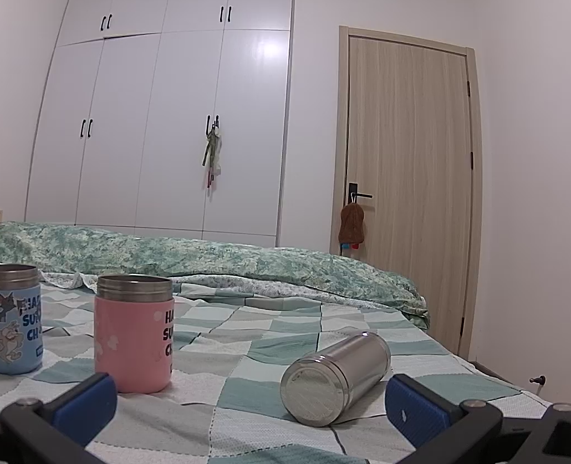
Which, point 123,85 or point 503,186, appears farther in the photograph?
point 123,85

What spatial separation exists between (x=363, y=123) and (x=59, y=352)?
88.68 inches

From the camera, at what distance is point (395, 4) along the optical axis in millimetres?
2482

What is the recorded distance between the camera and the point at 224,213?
239.5 cm

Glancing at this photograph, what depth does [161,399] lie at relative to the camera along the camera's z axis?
1.135 feet

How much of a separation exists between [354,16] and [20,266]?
2.67m

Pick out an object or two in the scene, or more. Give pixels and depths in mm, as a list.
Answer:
- steel cup (335, 381): 327 mm
- checked bedspread (251, 434): 284 mm
- rolled green quilt (168, 262): 1186 mm

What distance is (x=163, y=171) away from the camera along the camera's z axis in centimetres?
242.5

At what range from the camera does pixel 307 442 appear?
0.921 feet

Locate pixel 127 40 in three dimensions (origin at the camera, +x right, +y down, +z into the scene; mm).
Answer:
(-1062, -1370, 2510)

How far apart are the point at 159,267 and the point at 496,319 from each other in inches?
72.35

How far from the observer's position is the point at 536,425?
7.2cm

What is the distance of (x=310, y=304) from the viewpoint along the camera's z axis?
1.06 m

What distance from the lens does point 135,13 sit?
2.52 meters

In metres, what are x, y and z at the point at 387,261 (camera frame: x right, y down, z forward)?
(0.596, 0.163, 2.354)

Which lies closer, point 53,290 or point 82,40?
point 53,290

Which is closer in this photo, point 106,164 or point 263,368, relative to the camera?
point 263,368

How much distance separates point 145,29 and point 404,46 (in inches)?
68.49
